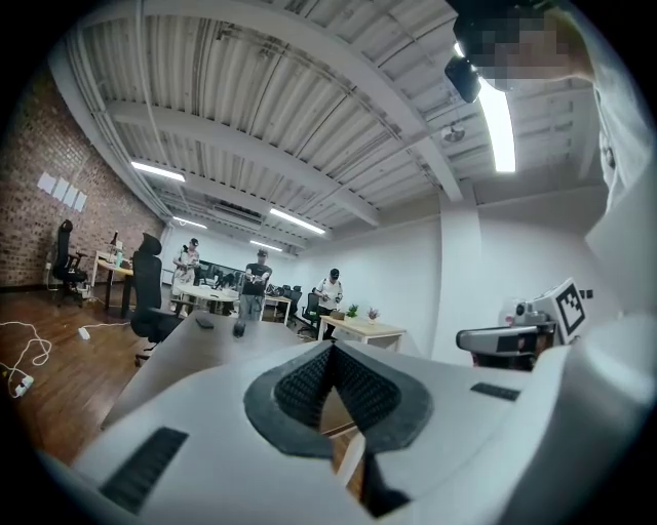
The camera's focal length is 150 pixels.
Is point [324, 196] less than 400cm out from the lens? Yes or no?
Yes

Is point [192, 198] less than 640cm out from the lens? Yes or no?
Yes

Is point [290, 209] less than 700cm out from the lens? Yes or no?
Yes

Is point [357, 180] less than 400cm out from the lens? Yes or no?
Yes

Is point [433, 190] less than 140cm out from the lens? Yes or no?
No

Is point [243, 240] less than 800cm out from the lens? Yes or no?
Yes

